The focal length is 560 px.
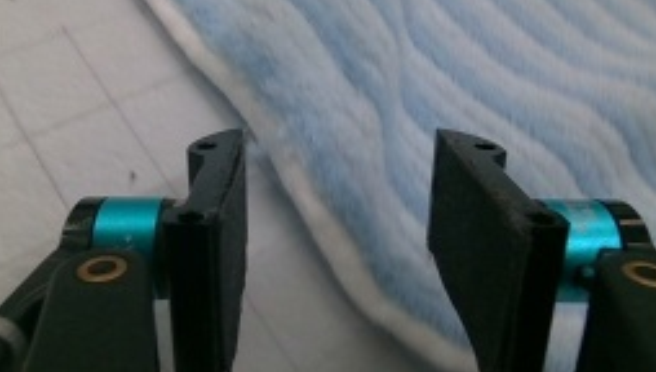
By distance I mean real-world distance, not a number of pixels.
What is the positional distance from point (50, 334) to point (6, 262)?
54 millimetres

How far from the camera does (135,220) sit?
0.075 m

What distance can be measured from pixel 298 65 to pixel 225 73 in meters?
0.018

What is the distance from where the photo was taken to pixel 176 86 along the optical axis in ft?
0.428

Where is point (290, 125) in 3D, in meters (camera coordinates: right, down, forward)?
(-0.008, -0.012, 0.112)

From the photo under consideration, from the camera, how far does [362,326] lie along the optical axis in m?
0.114

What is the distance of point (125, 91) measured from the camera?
0.126 metres

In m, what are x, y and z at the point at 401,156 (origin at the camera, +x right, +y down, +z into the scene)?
(0.015, -0.006, 0.115)

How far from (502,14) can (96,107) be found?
11.2 cm

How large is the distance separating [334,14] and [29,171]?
0.084m

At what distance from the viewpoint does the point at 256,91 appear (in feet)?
0.426

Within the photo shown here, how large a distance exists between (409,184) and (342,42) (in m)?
0.046

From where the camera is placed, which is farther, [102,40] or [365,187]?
[102,40]

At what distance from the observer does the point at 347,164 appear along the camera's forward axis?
0.107m

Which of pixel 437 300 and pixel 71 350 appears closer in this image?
pixel 71 350

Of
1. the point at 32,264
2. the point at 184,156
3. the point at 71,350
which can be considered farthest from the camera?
the point at 184,156

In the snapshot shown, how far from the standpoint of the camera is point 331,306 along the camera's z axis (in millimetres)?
114

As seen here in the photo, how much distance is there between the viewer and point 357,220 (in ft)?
0.353

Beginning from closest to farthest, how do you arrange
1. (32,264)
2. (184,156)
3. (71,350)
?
(71,350) < (32,264) < (184,156)

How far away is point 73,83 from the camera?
123mm

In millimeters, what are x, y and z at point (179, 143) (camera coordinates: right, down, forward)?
(-33, -10, 123)

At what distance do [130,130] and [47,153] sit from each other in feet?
0.058
